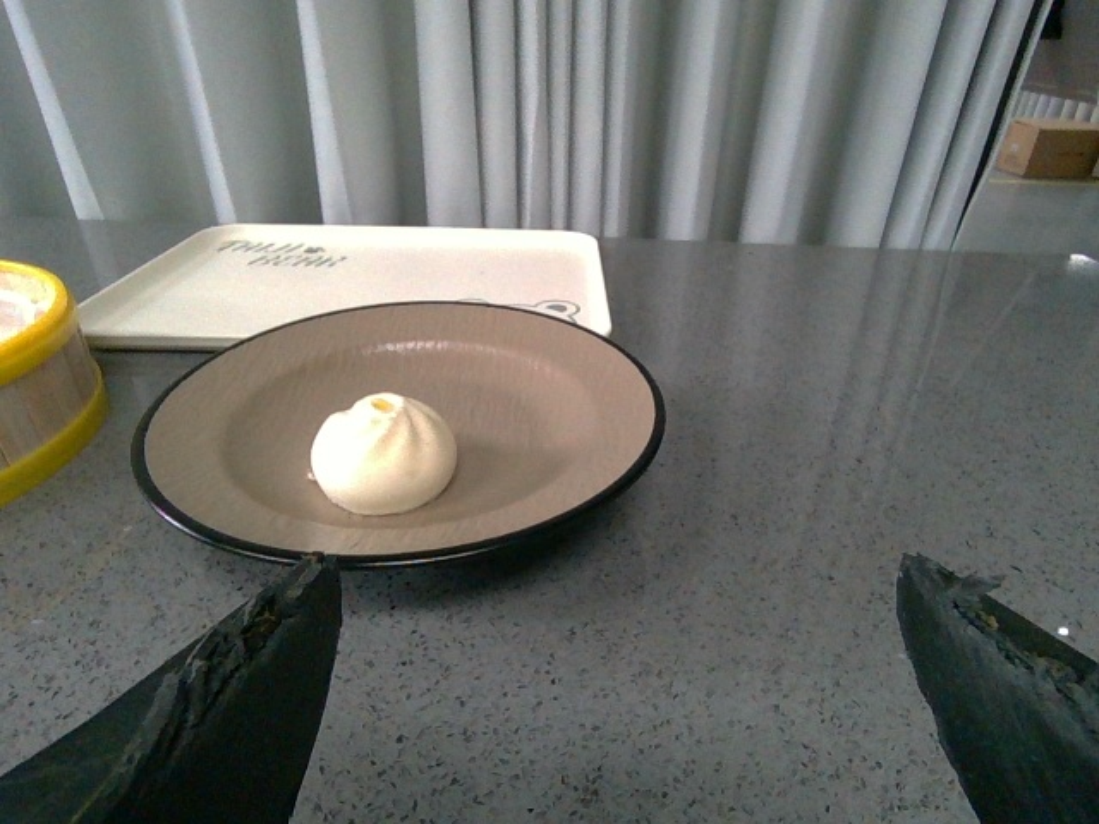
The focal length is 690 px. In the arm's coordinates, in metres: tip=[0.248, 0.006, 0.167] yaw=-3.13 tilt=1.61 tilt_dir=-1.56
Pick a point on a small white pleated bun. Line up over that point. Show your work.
Small white pleated bun: at (385, 457)
Where the gripper would land: below the picture
Error right in the picture ≈ -0.072 m
Error up in the picture ≈ 0.145 m
Picture right, in the arm's axes = (cos(yaw), sin(yaw)) = (cos(-3.13), sin(-3.13)) = (-1.000, -0.012)
Picture up, in the arm's axes = (-sin(yaw), cos(yaw)) = (0.012, -1.000)
Move = error right × picture right + error up × picture up = -0.072 × (-1.000, -0.012) + 0.145 × (0.012, -1.000) = (0.074, -0.144) m
New position = tip + move = (0.248, 0.006) + (0.074, -0.144) = (0.322, -0.138) m
Length of the move = √(0.074² + (-0.144)²) = 0.162 m
Lined up before the move (within 0.02 m)? 0.162 ≥ 0.02, so no
